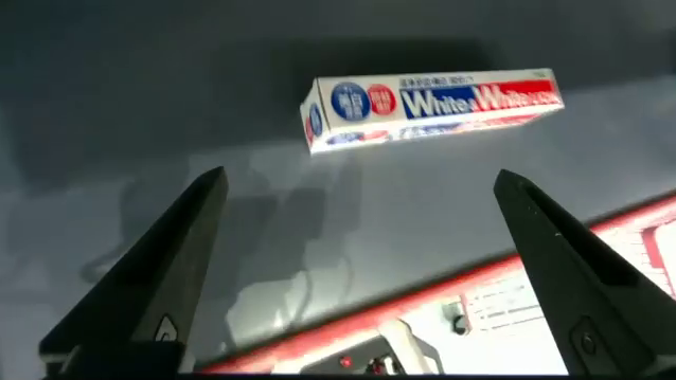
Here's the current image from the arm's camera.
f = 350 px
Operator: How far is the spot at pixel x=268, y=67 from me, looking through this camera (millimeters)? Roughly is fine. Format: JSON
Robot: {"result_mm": 261}
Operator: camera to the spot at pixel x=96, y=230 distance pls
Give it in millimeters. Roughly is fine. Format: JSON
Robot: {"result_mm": 199}
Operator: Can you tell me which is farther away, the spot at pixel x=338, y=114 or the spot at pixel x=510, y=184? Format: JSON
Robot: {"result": "spot at pixel x=338, y=114"}
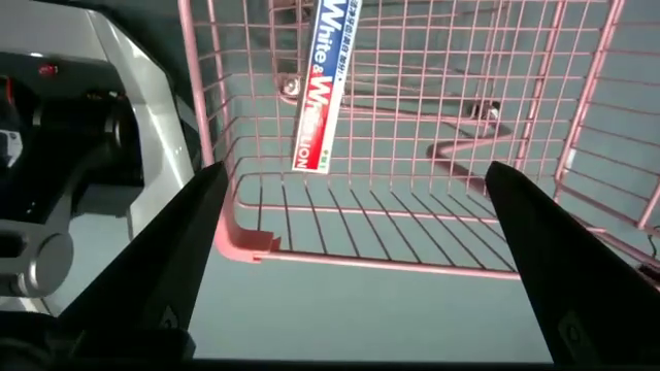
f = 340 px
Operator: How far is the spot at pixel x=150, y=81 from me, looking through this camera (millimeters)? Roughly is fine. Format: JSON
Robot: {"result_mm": 704}
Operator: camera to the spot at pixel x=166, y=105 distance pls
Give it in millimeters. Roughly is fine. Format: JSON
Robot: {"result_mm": 727}
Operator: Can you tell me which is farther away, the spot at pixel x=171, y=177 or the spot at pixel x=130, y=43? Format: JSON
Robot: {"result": "spot at pixel x=171, y=177"}
